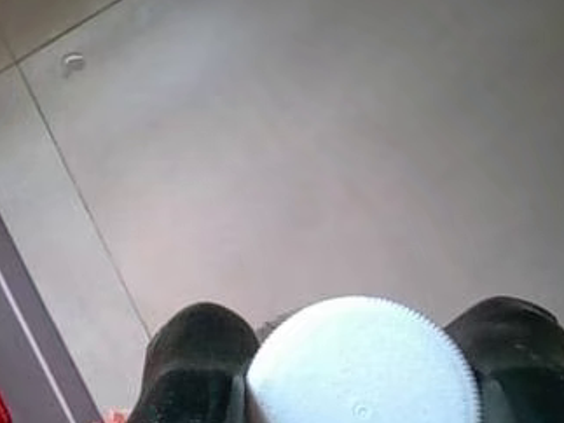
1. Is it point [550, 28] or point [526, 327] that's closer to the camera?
Point [526, 327] is nearer.
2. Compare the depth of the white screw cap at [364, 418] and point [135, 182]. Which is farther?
point [135, 182]
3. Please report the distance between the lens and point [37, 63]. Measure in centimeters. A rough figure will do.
The depth is 78 centimeters.
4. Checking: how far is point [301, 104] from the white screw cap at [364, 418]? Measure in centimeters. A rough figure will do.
About 65 centimeters apart.
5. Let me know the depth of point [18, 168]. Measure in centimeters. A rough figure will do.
About 76 centimeters.
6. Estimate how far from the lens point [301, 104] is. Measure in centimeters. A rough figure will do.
Estimated at 71 centimeters.
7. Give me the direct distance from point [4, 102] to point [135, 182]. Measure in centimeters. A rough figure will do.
Around 18 centimeters, point to point.
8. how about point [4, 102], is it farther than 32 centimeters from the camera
yep
